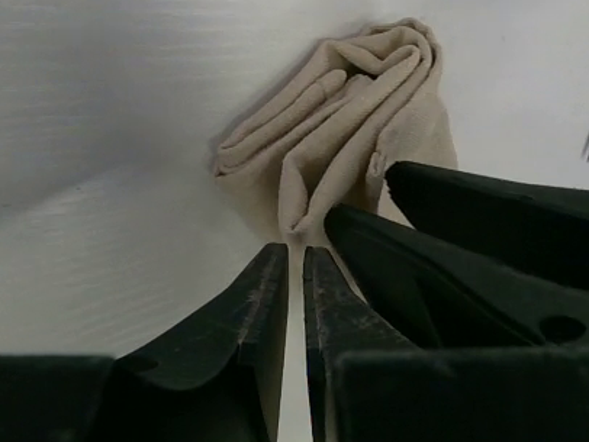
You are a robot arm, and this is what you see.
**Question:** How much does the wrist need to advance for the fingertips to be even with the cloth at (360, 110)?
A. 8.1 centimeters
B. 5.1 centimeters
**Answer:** B.

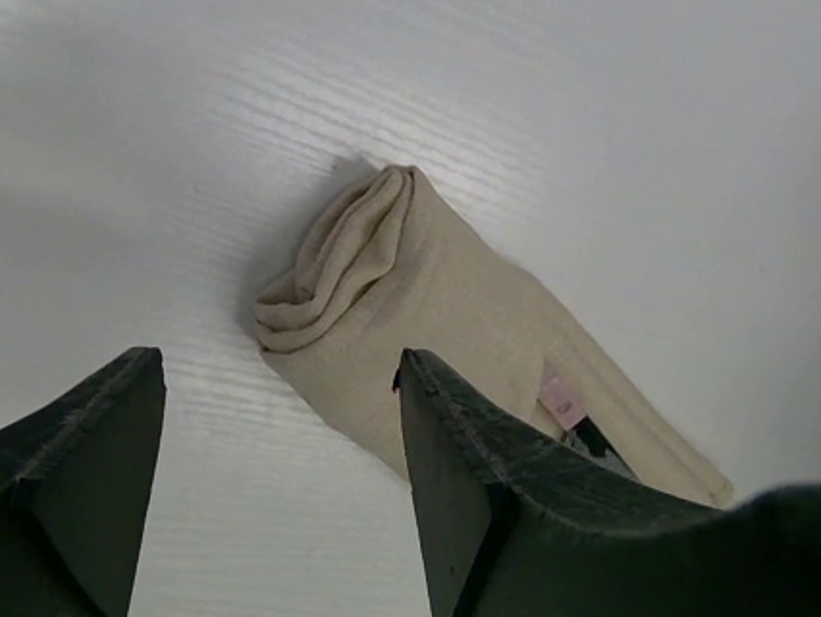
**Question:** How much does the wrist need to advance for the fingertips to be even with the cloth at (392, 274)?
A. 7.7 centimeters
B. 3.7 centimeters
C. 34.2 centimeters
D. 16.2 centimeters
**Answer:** A.

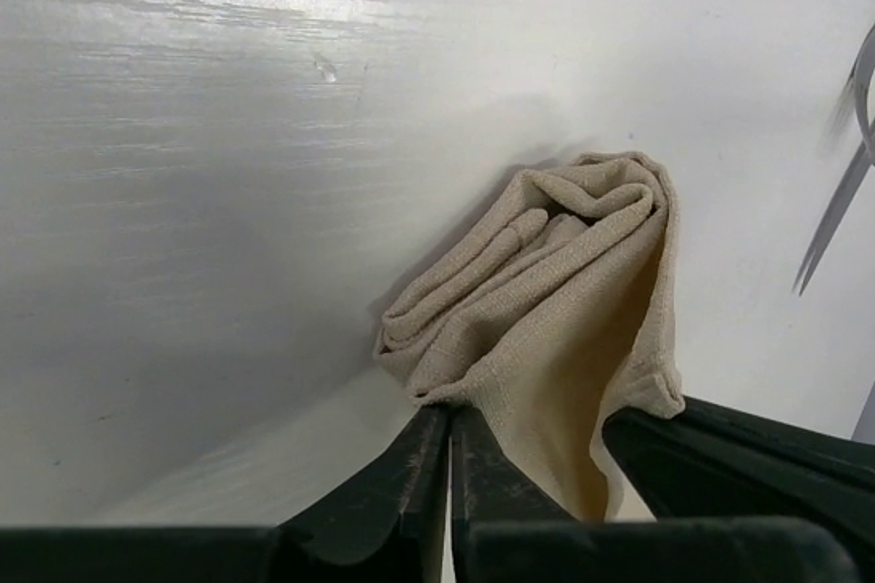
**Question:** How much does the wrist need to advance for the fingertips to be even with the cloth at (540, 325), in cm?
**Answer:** 1.1 centimeters

